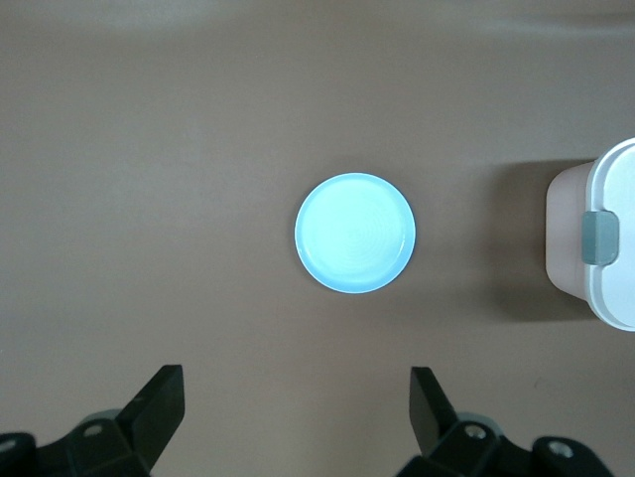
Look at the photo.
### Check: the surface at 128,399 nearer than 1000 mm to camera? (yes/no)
yes

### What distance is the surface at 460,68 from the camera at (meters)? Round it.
around 0.60 m

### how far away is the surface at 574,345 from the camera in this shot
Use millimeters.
around 631 mm

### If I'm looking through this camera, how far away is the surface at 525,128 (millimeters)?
around 604 mm

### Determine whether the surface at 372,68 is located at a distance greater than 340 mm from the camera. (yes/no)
yes

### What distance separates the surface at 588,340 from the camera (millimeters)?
around 631 mm

